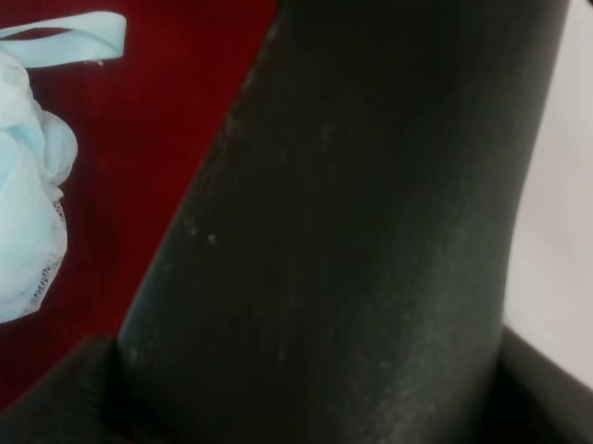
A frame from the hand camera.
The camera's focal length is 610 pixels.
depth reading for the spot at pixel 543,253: 37.3 cm
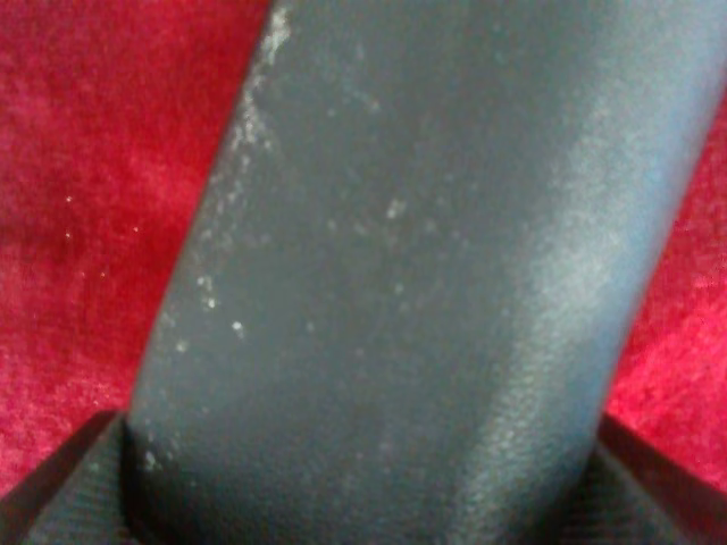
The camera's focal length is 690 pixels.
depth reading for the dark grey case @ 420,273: 8.1 cm
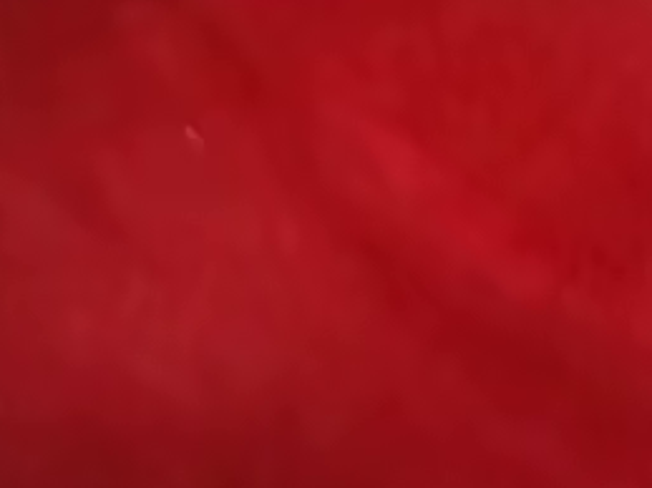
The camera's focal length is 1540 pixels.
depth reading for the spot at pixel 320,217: 46.7 cm
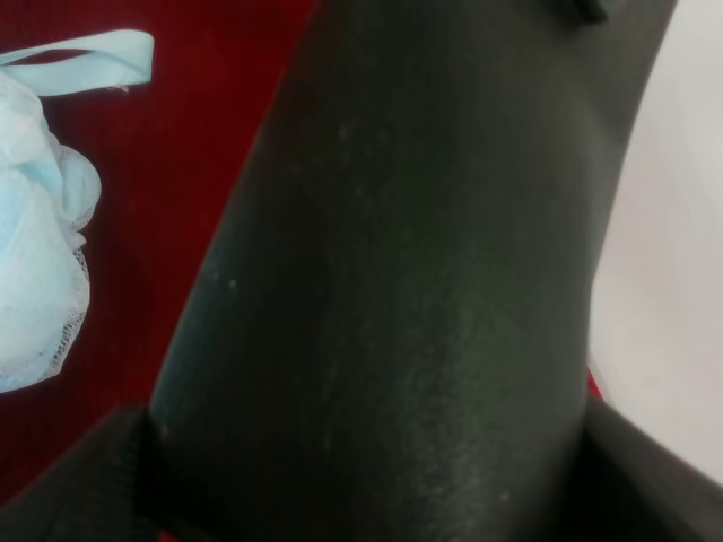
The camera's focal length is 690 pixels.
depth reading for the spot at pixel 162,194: 32.2 cm
